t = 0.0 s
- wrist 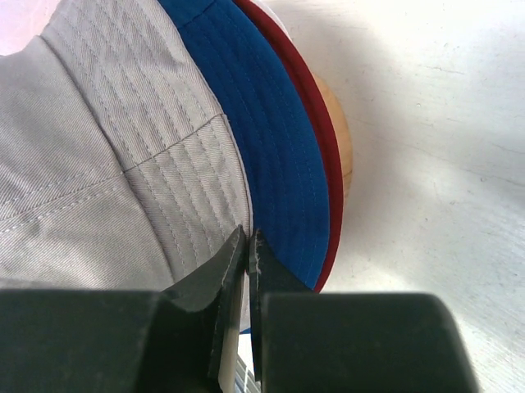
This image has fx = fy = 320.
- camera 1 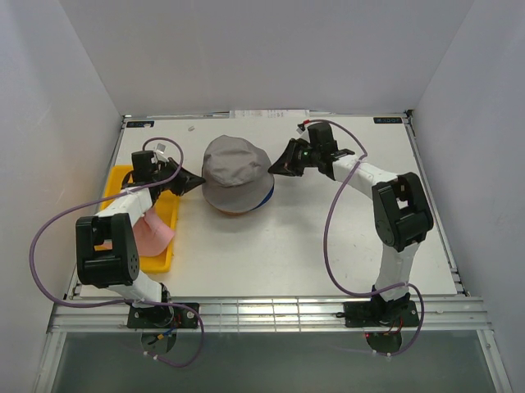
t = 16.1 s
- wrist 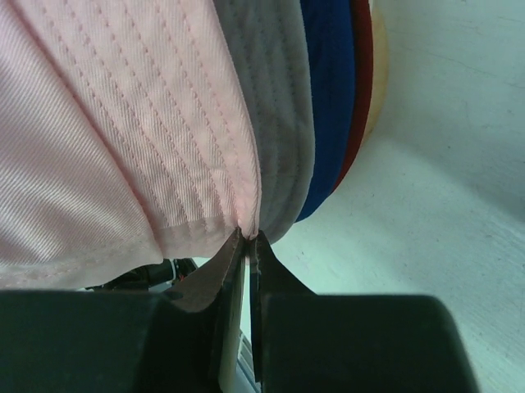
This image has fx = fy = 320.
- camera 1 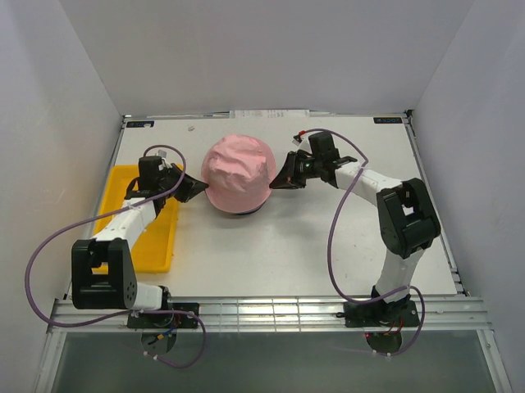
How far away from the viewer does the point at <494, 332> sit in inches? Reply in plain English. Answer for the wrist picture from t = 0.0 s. The camera sees the point at <494, 332> at a depth of 7.1 inches.
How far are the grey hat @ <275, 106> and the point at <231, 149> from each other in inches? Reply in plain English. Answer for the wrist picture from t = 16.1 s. The distance separating the grey hat @ <275, 106> and the point at <231, 149> is roughly 1.0 inches.
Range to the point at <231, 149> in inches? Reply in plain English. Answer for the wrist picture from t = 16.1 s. Measured from the camera, the point at <231, 149> is 5.4 inches away.
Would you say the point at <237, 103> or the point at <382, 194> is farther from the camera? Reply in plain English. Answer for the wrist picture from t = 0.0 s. Between the point at <237, 103> and the point at <382, 194>, the greater distance from the camera belongs to the point at <382, 194>.
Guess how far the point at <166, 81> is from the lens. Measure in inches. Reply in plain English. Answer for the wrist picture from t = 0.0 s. In camera coordinates, the point at <166, 81> has a depth of 5.5 inches.
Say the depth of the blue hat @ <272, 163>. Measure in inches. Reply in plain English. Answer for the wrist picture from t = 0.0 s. The distance from the camera to the blue hat @ <272, 163> is 6.2 inches.
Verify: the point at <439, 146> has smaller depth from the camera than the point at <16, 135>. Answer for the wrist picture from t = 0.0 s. no
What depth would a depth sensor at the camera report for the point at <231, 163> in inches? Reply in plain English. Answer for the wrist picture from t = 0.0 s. The camera's distance to the point at <231, 163> comes out to 5.6 inches.
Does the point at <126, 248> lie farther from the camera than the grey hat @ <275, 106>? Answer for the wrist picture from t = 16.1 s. yes
